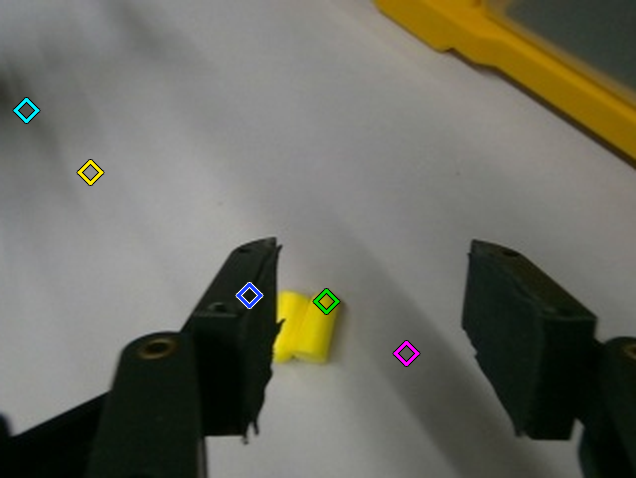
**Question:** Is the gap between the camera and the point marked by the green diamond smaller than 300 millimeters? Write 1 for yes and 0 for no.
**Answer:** 1

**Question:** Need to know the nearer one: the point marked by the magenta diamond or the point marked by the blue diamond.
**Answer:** the point marked by the blue diamond

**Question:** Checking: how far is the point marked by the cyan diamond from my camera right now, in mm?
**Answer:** 262 millimeters

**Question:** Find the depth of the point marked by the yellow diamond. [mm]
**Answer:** 227 millimeters

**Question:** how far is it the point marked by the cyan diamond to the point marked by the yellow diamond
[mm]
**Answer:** 79 millimeters

